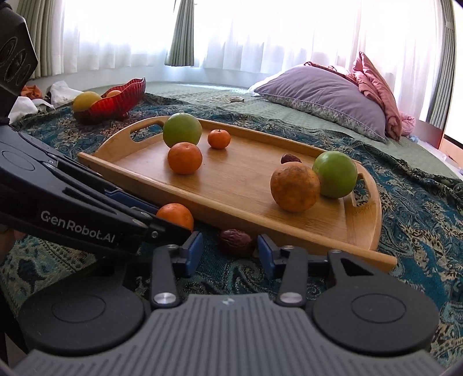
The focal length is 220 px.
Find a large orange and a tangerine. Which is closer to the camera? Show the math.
Large orange: pixel (176, 213), depth ≈ 16.0 cm
Tangerine: pixel (184, 156), depth ≈ 23.4 cm
Comparison: 16.0 < 23.4
Answer: large orange
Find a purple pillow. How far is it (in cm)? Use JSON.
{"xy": [309, 89], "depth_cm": 86.5}
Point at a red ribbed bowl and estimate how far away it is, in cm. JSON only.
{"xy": [115, 107], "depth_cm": 41.9}
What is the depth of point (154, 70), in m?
1.52
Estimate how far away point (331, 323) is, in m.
0.04
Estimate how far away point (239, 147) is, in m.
0.35
